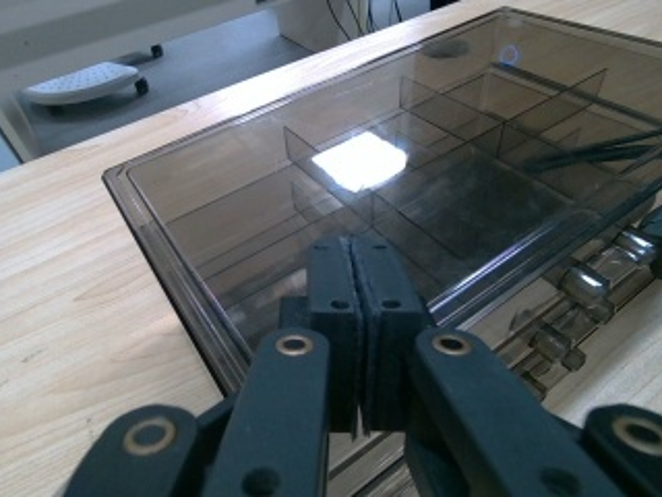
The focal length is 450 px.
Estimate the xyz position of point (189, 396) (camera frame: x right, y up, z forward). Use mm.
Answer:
(-68, -71, 211)

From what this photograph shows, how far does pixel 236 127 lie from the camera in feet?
0.625

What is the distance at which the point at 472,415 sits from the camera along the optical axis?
5.7 cm

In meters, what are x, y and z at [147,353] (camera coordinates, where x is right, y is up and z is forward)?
(-0.096, -0.055, 0.229)

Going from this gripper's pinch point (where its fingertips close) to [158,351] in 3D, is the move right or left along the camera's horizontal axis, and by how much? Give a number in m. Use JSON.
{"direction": "left", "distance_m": 0.093}

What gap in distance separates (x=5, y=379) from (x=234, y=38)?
203.4cm

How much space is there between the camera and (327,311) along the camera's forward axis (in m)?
0.080

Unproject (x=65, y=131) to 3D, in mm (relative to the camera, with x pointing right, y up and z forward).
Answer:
(-933, 410, 1507)

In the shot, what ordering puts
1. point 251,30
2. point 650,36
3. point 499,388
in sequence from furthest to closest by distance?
point 251,30 > point 650,36 > point 499,388

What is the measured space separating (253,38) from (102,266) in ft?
6.348

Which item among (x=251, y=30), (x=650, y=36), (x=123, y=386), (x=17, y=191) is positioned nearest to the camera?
(x=123, y=386)

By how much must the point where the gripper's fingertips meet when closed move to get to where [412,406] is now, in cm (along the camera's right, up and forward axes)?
(1.2, -1.9, -3.7)

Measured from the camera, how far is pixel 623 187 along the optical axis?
0.468 feet

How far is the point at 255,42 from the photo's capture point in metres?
1.917

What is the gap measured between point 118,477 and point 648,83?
0.256 m

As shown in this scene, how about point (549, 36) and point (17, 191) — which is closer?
point (549, 36)

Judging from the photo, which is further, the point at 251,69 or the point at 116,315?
the point at 251,69

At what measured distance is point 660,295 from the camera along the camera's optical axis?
23.8 cm

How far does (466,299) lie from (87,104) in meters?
1.888

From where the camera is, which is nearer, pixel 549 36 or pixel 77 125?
pixel 549 36

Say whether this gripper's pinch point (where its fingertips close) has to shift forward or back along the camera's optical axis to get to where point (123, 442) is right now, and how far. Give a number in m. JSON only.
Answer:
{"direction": "back", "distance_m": 0.061}

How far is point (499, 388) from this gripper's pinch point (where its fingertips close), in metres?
0.057

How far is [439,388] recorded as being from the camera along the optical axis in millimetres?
63

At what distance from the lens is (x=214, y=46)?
191.6cm

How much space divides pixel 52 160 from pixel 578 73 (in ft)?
1.251

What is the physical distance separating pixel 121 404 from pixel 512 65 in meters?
0.274

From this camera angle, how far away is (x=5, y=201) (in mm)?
327
